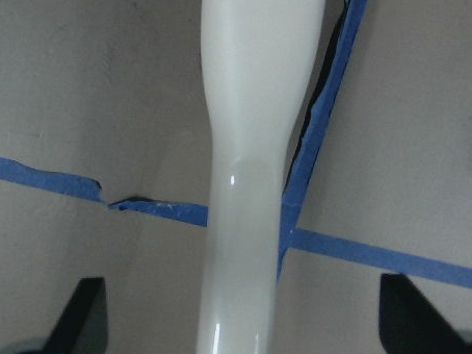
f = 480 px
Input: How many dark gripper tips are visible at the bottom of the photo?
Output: There are two dark gripper tips.
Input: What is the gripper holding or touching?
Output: Nothing, its fingers are apart
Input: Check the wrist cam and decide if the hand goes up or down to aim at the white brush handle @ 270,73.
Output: up
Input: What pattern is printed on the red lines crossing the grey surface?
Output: The lines are blue, with no printed pattern
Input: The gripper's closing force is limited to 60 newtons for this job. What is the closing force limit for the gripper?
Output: 60 newtons
